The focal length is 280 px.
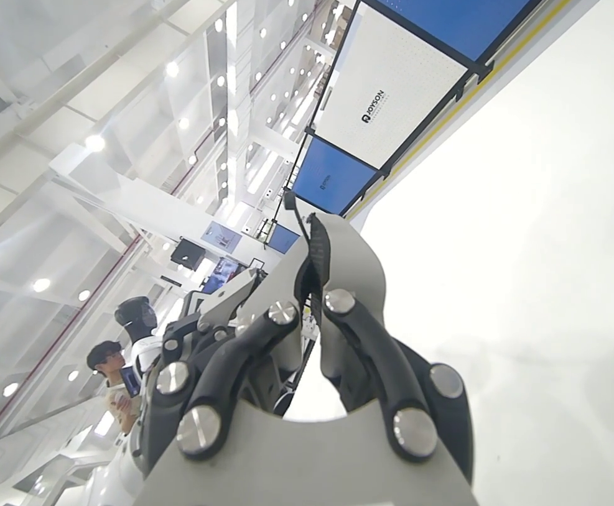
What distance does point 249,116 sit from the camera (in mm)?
5198

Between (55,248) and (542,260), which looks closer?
(542,260)

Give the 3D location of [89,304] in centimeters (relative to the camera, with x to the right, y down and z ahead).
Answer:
(-329.2, 76.0, 458.4)

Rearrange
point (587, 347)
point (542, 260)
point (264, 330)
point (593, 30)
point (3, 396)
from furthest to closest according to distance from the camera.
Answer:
point (3, 396), point (593, 30), point (542, 260), point (587, 347), point (264, 330)

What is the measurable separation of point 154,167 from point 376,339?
16.688 ft

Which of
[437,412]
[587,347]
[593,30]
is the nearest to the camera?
[437,412]

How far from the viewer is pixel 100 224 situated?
4.034m

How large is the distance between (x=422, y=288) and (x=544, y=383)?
174mm

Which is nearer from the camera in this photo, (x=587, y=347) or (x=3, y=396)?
(x=587, y=347)

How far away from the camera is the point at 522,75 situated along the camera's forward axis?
33.0 centimetres

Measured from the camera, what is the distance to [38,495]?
15.252ft

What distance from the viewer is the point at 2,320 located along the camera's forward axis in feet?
12.136

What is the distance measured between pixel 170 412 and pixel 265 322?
0.031m

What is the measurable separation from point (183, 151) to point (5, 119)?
2.162 metres

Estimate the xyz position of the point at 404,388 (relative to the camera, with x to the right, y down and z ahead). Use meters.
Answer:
(0.024, 0.032, 0.067)

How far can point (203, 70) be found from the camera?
406.4cm

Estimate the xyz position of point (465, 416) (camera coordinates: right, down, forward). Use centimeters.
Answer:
(3.8, 3.9, 6.6)

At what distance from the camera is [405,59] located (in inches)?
65.47

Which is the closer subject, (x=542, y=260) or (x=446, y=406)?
(x=446, y=406)

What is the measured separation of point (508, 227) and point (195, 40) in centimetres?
433.2

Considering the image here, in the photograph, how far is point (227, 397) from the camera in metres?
0.072

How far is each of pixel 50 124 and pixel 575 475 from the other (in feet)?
13.324

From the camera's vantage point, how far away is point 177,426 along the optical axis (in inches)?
2.79
